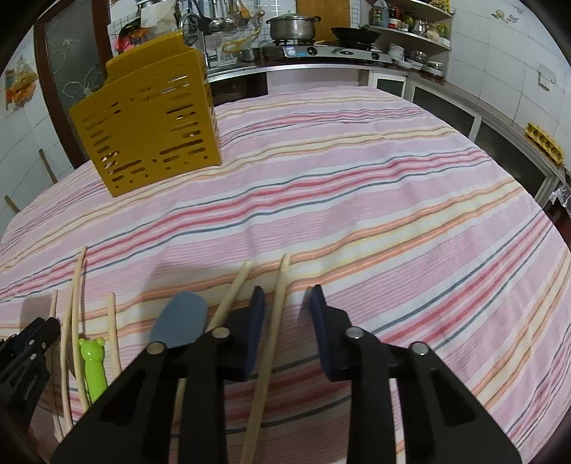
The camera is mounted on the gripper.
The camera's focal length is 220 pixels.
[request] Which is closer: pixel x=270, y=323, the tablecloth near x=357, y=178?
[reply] Pixel x=270, y=323
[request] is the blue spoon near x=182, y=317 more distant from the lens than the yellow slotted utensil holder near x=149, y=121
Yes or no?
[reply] No
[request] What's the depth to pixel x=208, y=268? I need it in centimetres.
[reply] About 13.9 cm
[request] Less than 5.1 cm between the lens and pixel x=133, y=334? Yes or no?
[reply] No
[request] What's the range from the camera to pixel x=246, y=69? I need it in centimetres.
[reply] About 73.1 cm
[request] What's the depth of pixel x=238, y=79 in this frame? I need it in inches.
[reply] About 32.1 in
